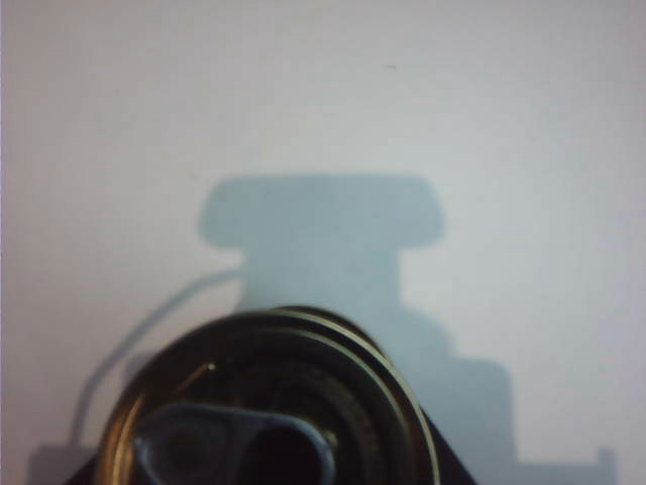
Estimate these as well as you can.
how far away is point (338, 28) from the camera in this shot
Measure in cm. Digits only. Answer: 18.3
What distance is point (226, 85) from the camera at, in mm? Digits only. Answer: 181
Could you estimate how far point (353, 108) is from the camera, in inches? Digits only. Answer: 6.9
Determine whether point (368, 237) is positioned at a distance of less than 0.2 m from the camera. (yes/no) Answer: Yes
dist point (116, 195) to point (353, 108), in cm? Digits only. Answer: 9.6
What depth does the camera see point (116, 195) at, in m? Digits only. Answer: 0.174
